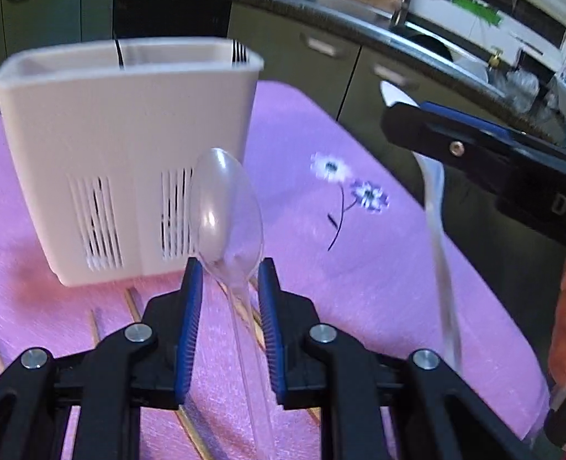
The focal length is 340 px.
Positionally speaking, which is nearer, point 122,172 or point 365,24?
point 122,172

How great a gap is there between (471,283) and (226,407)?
28.0cm

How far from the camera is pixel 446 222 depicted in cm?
86.5

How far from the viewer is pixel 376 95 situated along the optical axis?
78.1 centimetres

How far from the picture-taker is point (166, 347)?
0.260 ft

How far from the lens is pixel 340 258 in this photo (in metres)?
0.309

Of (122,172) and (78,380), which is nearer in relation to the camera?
(78,380)

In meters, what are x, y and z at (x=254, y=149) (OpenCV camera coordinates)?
(-0.033, -0.092, 0.385)

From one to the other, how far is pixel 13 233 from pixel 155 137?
0.604 feet

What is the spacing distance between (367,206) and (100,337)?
291 mm

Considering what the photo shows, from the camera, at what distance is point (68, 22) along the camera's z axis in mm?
1110

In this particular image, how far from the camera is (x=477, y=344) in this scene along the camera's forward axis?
0.912 ft

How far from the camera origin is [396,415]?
73 millimetres

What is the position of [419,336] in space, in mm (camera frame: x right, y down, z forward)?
(121, 95, 271)

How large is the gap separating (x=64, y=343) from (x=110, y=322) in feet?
0.122

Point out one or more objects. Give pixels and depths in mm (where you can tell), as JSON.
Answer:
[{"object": "clear plastic spoon", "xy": [226, 210]}, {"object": "white utensil caddy", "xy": [126, 160], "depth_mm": 163}]

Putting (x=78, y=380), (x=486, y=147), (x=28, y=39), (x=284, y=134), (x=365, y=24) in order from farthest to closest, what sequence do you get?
(x=28, y=39)
(x=365, y=24)
(x=284, y=134)
(x=486, y=147)
(x=78, y=380)

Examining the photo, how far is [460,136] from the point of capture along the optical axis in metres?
0.114
